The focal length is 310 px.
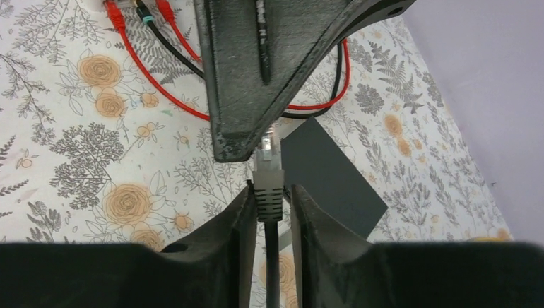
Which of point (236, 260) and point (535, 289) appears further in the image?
point (236, 260)

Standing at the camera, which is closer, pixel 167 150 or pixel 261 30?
pixel 261 30

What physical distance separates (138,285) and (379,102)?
0.52m

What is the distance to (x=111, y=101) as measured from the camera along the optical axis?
1.045 feet

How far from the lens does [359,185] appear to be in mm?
395

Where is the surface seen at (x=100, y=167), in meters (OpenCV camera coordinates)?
(-0.164, 0.013, 0.293)

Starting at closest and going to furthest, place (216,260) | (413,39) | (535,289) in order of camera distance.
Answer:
(535,289) → (216,260) → (413,39)

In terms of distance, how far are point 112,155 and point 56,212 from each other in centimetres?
6.9

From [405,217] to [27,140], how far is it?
1.515ft

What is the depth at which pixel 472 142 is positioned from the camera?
0.59 meters

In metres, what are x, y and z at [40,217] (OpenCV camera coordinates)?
(-0.197, 0.054, 0.260)

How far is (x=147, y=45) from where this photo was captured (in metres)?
0.36

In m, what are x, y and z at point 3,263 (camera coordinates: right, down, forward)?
(-0.030, 0.012, 0.034)

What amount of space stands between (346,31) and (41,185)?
11.12 inches

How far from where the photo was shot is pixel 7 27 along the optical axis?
0.983 feet

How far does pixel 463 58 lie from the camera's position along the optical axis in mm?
571

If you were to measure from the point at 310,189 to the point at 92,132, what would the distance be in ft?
0.78

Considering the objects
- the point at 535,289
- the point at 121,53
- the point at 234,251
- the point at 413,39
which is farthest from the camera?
the point at 413,39

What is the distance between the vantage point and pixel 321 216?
0.332ft

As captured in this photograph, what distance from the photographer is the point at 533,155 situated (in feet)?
1.67

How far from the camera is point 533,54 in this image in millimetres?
483

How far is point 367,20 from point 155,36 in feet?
0.95
